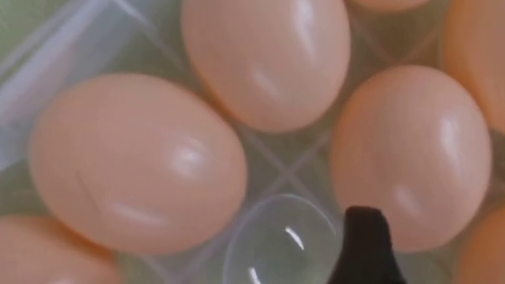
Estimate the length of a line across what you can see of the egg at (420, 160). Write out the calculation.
Physical size ~ 4.4 cm
Edge pixels: (347, 104), (479, 206)
Size in the image = sqrt((479 - 347)**2 + (206 - 104)**2) = 167 px
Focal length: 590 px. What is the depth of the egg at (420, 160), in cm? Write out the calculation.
Distance = focal length * physical size / size in the image = 590 * 4.4 / 167 = 15.5 cm
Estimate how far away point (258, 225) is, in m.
0.191
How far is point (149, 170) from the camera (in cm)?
14.0
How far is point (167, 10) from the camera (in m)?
0.184
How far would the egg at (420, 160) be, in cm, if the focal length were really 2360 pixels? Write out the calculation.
Distance = focal length * physical size / size in the image = 2360 * 4.4 / 167 = 62.2 cm
